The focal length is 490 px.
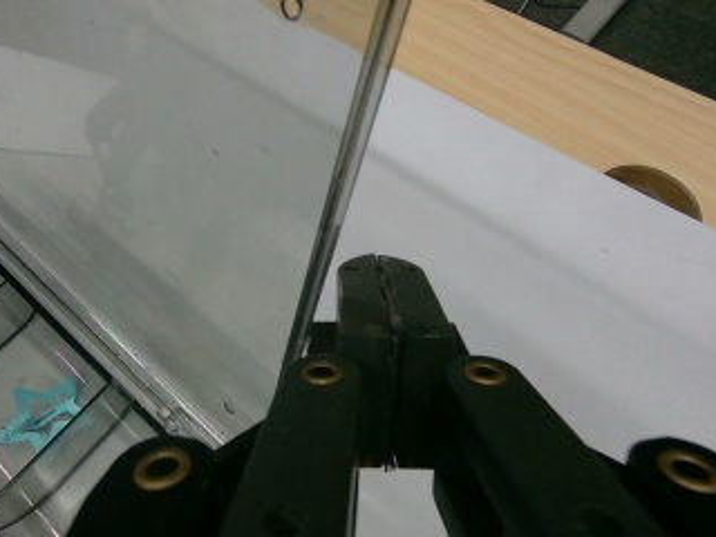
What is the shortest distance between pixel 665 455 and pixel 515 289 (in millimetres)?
138

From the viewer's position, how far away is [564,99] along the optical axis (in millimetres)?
268

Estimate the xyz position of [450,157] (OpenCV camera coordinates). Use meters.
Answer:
(0.042, -0.050, 0.222)

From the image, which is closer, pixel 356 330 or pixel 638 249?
pixel 356 330

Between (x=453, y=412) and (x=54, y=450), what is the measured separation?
0.138m

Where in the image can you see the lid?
(180, 177)

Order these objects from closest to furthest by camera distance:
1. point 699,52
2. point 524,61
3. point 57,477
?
point 57,477, point 524,61, point 699,52

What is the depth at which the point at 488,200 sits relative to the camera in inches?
8.33

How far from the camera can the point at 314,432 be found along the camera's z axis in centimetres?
5.7

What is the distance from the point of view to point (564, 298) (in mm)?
192

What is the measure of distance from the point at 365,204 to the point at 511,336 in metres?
0.080

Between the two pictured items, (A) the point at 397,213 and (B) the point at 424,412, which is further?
(A) the point at 397,213

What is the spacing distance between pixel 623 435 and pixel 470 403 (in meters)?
0.137

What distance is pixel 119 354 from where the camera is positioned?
14.1 centimetres

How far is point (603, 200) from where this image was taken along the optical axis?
8.30 inches

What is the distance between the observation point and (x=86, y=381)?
6.92 inches

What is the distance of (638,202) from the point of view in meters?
0.210

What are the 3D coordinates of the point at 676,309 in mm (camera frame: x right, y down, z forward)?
(121, 16, 190)
